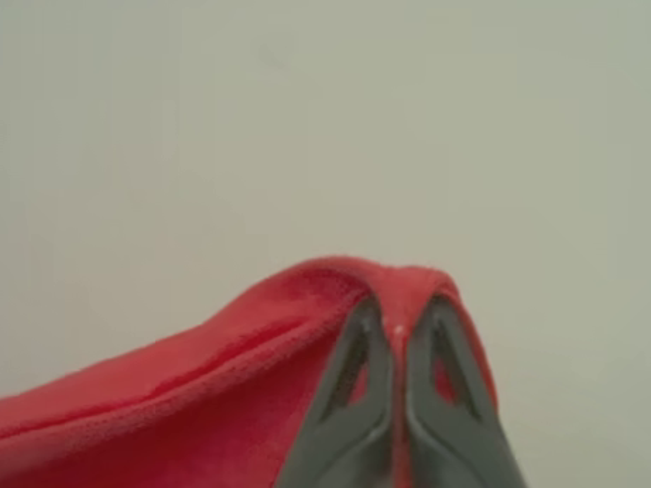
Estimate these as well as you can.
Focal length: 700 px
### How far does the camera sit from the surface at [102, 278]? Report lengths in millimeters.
240mm

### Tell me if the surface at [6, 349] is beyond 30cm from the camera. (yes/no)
no

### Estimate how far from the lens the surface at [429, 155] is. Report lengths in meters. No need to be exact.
0.21m

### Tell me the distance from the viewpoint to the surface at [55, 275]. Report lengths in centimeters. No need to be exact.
24cm

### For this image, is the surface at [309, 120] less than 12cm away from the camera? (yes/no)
no

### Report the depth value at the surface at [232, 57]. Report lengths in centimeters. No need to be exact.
22cm

